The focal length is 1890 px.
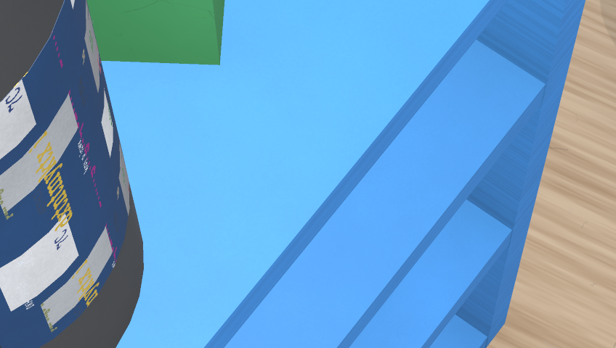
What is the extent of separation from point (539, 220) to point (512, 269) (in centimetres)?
10.9

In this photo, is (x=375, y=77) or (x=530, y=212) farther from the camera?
(x=530, y=212)

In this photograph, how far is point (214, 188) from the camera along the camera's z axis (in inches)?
19.91

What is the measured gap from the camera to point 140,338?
0.488 metres

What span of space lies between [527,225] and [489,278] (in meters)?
0.046

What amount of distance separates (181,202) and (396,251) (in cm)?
15.3

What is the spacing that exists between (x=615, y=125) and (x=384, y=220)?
35.8 cm

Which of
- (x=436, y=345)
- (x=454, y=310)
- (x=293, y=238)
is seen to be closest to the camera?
(x=293, y=238)

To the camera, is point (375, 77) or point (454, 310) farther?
point (454, 310)

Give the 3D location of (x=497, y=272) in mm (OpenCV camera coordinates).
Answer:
(84, 44, 838)

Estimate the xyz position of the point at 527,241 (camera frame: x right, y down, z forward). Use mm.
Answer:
(111, 34, 950)

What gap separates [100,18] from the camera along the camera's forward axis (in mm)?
499

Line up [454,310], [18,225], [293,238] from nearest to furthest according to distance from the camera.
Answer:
[18,225] < [293,238] < [454,310]

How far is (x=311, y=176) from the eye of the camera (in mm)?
507

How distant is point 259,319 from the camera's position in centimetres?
63.2

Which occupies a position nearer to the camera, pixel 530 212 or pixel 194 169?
pixel 194 169

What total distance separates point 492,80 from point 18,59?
1.146 ft

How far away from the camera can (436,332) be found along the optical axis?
778mm

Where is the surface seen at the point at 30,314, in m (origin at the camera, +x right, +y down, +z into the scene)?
(-0.063, 0.032, 0.426)

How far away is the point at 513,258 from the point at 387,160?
19.3cm

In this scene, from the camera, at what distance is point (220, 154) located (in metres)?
0.510

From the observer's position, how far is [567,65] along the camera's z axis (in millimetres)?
680

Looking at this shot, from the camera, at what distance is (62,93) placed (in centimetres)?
36.8
